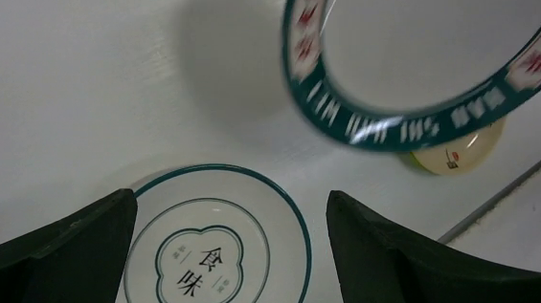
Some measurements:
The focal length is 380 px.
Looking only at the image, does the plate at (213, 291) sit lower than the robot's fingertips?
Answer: yes
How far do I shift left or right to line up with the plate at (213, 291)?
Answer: 2.2 centimeters to the left
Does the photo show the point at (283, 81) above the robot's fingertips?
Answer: yes
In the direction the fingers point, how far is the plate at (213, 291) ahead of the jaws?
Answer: 3.7 centimeters
